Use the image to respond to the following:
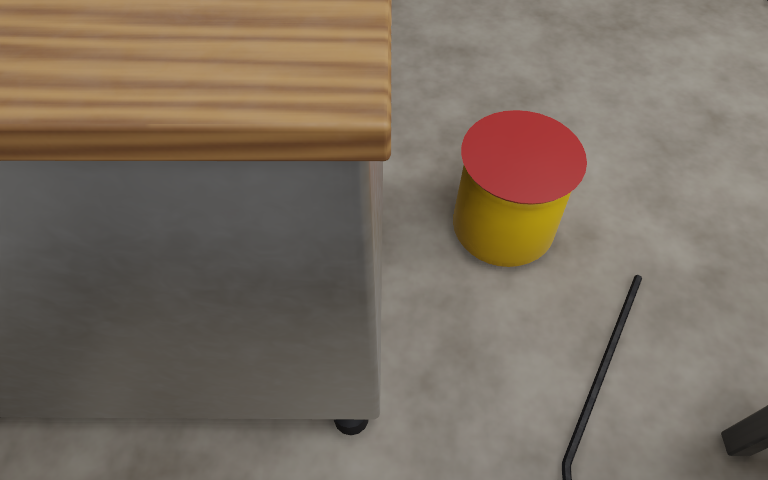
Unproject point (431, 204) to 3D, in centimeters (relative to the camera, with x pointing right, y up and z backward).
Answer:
(20.4, 15.2, -244.7)

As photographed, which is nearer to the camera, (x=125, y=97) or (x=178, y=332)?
(x=125, y=97)

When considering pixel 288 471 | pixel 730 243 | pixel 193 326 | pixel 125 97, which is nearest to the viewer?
pixel 125 97

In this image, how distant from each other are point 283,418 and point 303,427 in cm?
16.0

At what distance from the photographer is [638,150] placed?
261.2 centimetres

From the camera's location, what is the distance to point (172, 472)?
6.060 feet

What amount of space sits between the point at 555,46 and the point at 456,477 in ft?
7.399

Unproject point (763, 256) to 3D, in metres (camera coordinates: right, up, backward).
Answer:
(1.522, -0.066, -2.290)

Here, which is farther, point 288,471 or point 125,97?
point 288,471

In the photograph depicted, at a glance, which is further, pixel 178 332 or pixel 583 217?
pixel 583 217

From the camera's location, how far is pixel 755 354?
205.9 centimetres

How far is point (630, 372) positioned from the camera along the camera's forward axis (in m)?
2.024

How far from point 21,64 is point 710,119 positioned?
2.847 m

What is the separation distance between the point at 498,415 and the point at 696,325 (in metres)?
0.841

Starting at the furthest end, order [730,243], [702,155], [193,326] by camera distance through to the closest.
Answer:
[702,155], [730,243], [193,326]

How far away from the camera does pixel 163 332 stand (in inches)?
49.74

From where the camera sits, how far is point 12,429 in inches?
75.87

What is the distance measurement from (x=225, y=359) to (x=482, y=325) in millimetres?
1056

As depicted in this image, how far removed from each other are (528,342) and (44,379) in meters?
1.541

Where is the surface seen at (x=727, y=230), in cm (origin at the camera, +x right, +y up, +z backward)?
(142.0, 3.9, -236.2)

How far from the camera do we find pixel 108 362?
1413mm

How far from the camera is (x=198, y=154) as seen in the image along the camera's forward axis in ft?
2.418

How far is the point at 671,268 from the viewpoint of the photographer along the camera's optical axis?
7.421 feet
